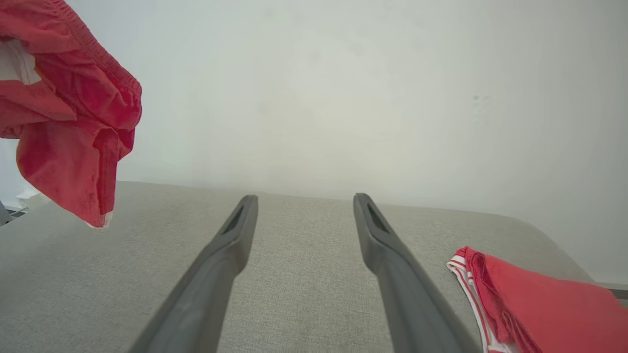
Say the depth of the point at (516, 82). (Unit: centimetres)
About 47.6 cm
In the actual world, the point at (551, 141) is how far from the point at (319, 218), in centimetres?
About 54.5 cm
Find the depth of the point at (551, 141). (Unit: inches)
About 20.1 in
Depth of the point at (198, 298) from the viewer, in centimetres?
About 6.3 cm
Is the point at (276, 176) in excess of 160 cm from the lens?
No
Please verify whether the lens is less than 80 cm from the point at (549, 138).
Yes
